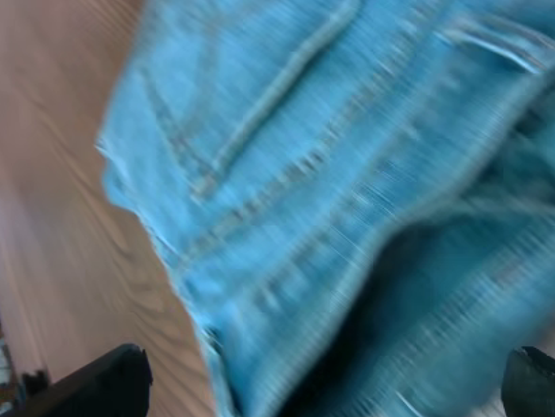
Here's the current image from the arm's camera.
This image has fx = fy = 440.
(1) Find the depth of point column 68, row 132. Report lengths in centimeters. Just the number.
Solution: 48.7
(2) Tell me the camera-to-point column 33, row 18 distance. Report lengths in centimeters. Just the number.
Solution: 59.7
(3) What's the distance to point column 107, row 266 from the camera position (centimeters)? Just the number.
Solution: 40.3
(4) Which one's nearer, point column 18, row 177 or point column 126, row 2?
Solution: point column 126, row 2
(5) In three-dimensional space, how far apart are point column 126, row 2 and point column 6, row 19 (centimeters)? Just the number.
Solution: 31.6
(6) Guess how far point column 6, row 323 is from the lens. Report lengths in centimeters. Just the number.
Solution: 56.9
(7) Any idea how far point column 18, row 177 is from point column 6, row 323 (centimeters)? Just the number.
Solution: 17.9
